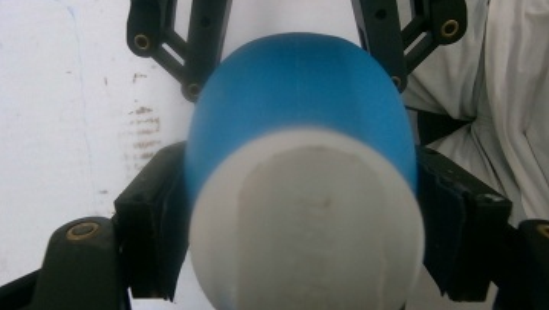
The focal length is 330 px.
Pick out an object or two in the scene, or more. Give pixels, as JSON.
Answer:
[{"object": "white cap", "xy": [306, 234]}]

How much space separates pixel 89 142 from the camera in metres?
0.331

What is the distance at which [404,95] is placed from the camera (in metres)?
0.476

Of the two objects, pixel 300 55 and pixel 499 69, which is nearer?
pixel 300 55

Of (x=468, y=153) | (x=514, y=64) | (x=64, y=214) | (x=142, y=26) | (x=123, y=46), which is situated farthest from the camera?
(x=468, y=153)

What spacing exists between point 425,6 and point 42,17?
37.1 centimetres

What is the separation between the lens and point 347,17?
31.0 cm

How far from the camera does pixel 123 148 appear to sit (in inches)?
13.02

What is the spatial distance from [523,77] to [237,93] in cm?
44.3

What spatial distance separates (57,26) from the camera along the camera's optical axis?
31.9cm

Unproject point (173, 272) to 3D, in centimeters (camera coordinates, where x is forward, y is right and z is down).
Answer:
(9.9, -3.1, 3.6)

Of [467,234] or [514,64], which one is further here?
[514,64]

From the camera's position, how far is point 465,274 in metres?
0.094

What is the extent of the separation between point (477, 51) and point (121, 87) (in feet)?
1.352

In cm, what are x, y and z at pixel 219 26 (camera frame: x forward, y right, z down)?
(8.6, -1.4, -3.4)

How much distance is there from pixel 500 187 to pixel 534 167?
0.157 feet

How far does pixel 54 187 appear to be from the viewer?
0.338 meters

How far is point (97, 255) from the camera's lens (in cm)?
7.8
